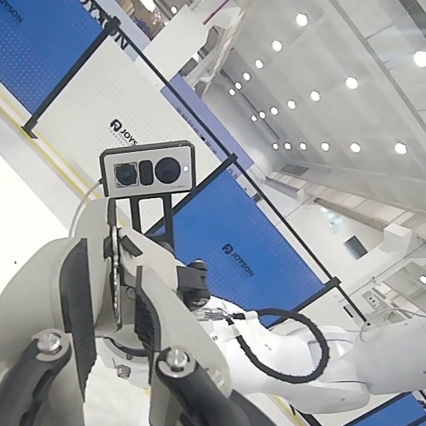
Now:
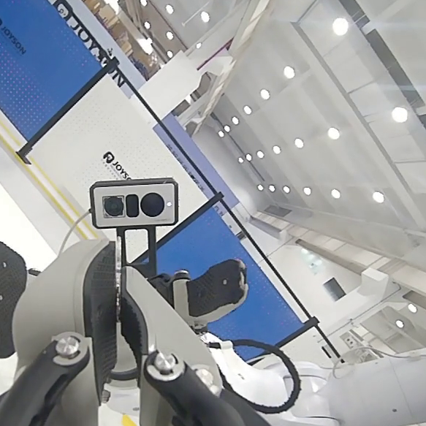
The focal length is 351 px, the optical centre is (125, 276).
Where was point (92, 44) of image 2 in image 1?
[91, 5]
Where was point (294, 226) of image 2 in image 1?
[312, 185]
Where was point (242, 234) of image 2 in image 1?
[259, 196]
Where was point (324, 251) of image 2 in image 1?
[344, 209]
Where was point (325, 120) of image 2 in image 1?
[342, 70]
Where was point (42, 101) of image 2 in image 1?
[44, 71]
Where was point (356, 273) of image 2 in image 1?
[378, 230]
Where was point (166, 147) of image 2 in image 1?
[175, 110]
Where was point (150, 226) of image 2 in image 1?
[165, 194]
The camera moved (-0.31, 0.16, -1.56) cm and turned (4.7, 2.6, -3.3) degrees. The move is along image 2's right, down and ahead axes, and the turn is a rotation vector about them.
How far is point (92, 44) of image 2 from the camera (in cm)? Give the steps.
Same point in image 1: (91, 5)
Lens distortion: too large to triangulate
Depth ≈ 271.1 cm
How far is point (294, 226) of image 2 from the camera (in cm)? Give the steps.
Same point in image 1: (312, 185)
Lens distortion: small
Corrected for the turn = (312, 185) rotated by (-4.7, -2.6, 3.3) degrees = (293, 227)
Shift in x = 293 - 294 = -1 px, too small to triangulate
Depth ≈ 659.5 cm
